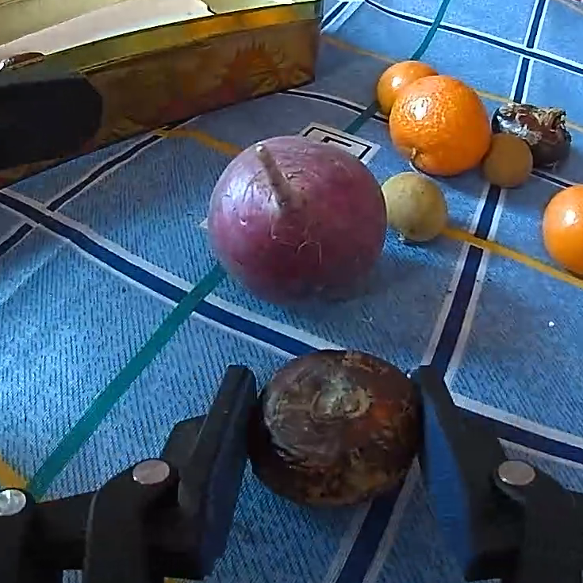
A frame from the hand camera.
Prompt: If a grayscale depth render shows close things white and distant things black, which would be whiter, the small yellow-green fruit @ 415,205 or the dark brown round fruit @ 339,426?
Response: The dark brown round fruit.

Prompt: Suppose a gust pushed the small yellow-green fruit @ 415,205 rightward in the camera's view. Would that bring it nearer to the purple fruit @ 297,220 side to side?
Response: No.

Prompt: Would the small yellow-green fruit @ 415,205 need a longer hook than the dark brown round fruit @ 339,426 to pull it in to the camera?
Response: Yes.

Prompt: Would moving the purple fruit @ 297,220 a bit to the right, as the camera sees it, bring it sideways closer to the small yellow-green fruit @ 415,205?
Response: Yes.

